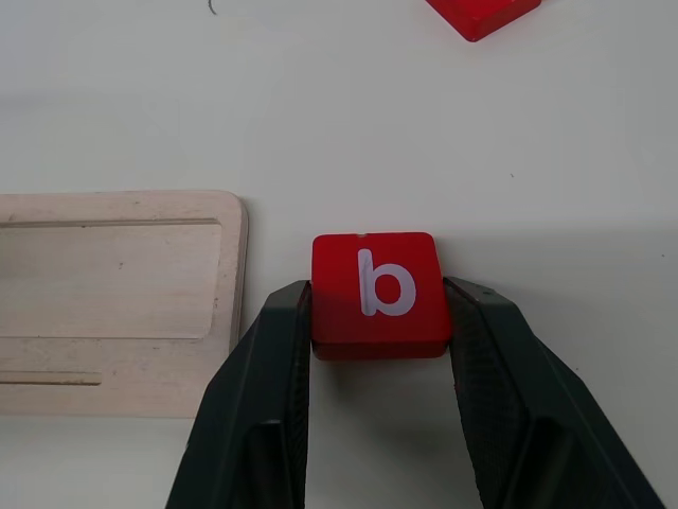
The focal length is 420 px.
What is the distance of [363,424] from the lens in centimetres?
10.1

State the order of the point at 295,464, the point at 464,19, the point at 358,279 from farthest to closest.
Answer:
the point at 464,19, the point at 358,279, the point at 295,464

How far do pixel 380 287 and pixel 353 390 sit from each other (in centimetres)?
2.9

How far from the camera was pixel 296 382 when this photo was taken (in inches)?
2.67

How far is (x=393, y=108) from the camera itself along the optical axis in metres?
0.14

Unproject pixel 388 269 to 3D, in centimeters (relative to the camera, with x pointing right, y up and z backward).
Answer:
(1.3, -0.4, -9.7)

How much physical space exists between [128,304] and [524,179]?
120 millimetres

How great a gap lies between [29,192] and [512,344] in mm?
142

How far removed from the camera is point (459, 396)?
88 millimetres

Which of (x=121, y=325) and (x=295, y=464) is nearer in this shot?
(x=295, y=464)

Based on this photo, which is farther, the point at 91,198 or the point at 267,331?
the point at 91,198

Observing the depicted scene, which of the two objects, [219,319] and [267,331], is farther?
[219,319]

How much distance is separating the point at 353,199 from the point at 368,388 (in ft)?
0.18

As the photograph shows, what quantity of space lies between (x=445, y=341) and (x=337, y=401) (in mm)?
32

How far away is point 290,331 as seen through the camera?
0.07 meters

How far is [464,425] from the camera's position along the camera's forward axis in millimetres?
84

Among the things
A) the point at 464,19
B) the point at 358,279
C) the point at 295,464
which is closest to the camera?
the point at 295,464

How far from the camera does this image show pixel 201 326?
0.11m

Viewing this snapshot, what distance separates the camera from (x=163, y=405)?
0.10 meters

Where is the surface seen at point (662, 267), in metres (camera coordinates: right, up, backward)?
(0.092, -0.004, -0.115)

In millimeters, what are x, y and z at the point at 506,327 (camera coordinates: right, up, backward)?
(30, -12, -72)

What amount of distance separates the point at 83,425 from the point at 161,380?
0.076 feet

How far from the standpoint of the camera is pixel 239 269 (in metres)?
0.12
